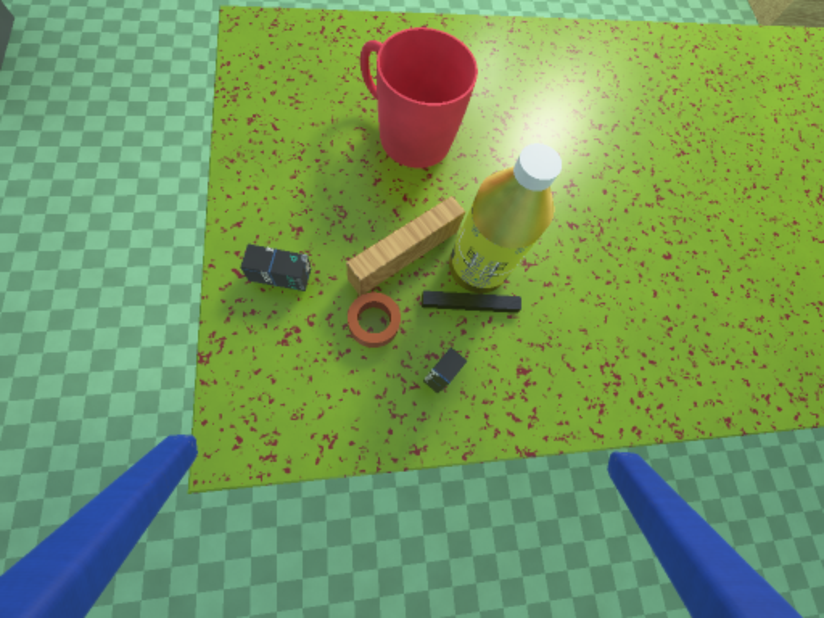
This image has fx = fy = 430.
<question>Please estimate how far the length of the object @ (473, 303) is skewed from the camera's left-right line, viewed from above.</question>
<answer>About 1°.</answer>
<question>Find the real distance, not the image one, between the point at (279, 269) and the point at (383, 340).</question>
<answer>About 11.6 centimeters.</answer>
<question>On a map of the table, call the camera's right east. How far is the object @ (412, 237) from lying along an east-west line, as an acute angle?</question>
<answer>About 38°.</answer>
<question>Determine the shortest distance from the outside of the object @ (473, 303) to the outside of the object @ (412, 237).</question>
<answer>About 3.4 centimeters.</answer>
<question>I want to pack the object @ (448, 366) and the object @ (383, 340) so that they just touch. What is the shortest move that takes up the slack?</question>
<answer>About 4.8 centimeters.</answer>
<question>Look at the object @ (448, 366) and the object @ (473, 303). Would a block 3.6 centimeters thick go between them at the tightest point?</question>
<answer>Yes.</answer>
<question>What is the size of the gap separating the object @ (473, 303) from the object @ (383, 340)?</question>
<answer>About 2.6 centimeters.</answer>
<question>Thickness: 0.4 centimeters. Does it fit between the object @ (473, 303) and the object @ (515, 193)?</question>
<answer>Yes.</answer>
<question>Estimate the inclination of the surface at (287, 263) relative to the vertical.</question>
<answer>About 90°.</answer>
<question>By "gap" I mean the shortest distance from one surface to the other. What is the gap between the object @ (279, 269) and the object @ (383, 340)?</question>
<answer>About 5.0 centimeters.</answer>
